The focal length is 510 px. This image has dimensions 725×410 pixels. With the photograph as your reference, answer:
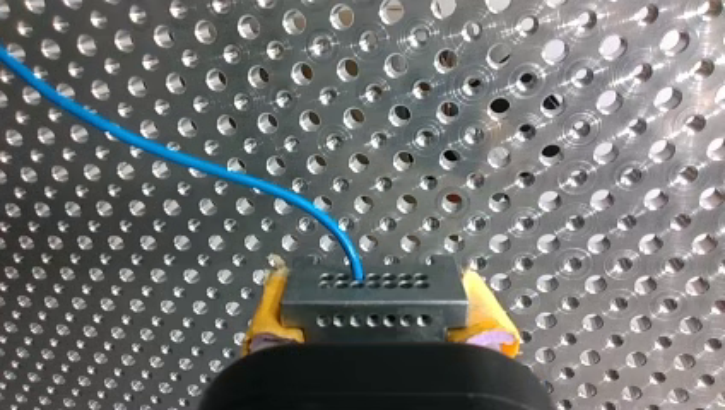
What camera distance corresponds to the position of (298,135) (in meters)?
0.230

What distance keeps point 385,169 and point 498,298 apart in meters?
0.081

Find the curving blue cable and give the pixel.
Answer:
[173,158]

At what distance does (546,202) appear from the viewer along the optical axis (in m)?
0.218

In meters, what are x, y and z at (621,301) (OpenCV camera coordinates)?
(0.114, 0.037, 0.230)

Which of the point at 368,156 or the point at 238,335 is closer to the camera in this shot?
the point at 368,156

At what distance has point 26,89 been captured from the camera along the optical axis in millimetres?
252

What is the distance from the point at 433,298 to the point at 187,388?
254mm

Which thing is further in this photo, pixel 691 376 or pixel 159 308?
pixel 159 308

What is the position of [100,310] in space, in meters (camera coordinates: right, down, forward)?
(-0.156, 0.053, 0.304)

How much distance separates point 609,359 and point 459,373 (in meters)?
0.195

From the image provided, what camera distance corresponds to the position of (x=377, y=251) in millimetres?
247

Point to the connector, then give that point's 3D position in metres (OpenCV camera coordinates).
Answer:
[373,303], at (0.002, 0.018, 0.111)

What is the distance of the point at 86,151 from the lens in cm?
25.9

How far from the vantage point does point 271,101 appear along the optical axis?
0.227 metres

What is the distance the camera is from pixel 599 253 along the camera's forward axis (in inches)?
8.76

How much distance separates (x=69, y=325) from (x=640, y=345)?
316 mm

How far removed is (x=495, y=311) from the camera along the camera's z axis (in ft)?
0.380

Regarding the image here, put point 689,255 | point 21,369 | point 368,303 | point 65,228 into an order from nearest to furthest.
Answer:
point 368,303 < point 689,255 < point 65,228 < point 21,369
